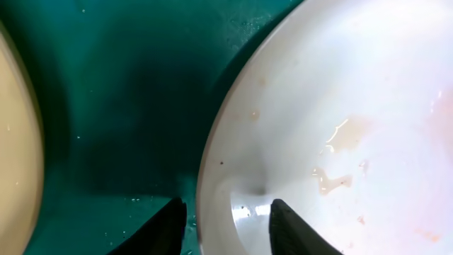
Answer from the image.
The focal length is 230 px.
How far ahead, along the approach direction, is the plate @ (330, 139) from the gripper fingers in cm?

roughly 2.3 centimetres

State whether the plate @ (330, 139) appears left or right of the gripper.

right

